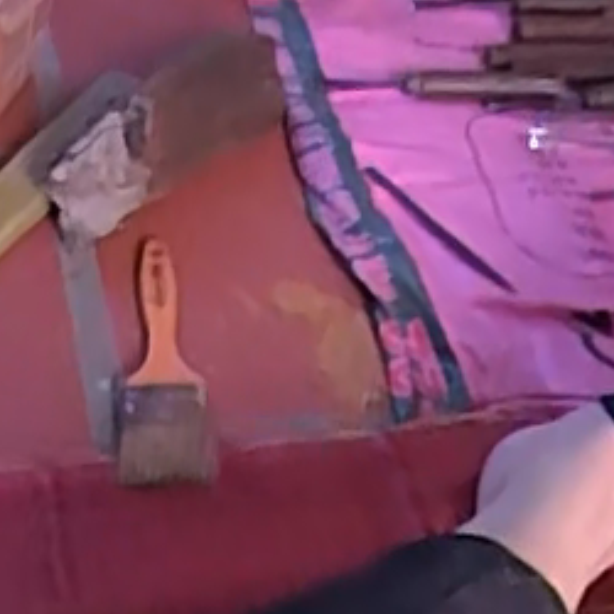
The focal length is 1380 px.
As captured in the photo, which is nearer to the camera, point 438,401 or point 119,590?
point 119,590

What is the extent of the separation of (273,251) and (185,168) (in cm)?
7.9

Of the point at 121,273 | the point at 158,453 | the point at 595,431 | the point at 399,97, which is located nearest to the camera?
the point at 595,431

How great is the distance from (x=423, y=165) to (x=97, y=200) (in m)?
0.21

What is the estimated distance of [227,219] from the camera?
83.4 centimetres

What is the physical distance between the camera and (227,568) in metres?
0.65

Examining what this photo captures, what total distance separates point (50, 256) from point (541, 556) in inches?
13.31

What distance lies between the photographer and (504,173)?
89.2 cm

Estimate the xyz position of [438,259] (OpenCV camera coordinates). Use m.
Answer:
(0.076, -0.028, 0.811)

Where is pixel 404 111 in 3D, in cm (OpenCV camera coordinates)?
(6.4, -12.9, 91.5)

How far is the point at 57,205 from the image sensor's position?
31.02 inches

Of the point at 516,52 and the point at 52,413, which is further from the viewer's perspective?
the point at 516,52

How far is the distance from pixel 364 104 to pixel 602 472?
39.1cm

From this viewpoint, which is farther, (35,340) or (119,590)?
(35,340)

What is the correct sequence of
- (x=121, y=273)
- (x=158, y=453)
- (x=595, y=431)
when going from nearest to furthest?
(x=595, y=431)
(x=158, y=453)
(x=121, y=273)

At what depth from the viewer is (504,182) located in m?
0.89

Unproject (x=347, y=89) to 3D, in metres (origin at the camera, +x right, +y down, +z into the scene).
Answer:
(0.027, -0.147, 0.931)

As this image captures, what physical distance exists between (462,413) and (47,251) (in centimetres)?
24.8

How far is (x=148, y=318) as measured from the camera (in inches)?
30.34

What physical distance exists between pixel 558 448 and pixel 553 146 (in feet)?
1.10

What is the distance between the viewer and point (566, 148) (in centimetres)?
91.5

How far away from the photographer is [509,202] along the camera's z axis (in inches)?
34.35

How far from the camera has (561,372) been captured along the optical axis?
766 mm
